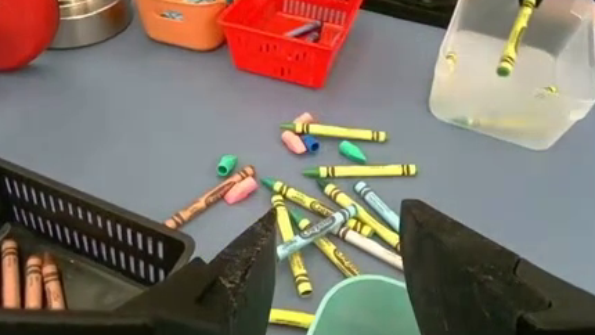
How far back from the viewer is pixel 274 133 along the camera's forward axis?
383 mm

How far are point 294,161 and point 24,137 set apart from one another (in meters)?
0.22

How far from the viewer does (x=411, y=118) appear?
1.348 ft

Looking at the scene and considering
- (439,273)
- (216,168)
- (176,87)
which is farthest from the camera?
(176,87)

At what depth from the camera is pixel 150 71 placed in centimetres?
42.7

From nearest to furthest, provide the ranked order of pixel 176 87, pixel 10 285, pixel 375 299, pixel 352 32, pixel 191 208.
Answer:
pixel 375 299 < pixel 10 285 < pixel 191 208 < pixel 176 87 < pixel 352 32

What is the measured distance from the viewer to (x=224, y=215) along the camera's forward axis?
0.32m

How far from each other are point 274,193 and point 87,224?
0.428ft

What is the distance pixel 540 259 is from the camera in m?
0.32

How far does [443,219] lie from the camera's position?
0.296 feet

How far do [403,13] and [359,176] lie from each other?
10.84 inches

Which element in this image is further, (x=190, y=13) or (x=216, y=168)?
(x=190, y=13)

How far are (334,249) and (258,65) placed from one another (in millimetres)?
205

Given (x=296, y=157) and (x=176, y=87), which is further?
(x=176, y=87)

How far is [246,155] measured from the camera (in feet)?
1.19

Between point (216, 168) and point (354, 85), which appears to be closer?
point (216, 168)

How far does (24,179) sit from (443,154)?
311 mm

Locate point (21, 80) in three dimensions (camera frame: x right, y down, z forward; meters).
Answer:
(-0.256, -0.080, 0.402)

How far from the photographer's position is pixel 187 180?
1.110 feet

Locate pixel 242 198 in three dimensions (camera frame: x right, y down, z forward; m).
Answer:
(-0.040, 0.023, 0.331)

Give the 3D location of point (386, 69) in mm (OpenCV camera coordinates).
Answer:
(92, -101, 461)

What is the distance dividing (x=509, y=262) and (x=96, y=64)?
44.0 cm

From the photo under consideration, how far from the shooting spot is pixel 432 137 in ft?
1.30
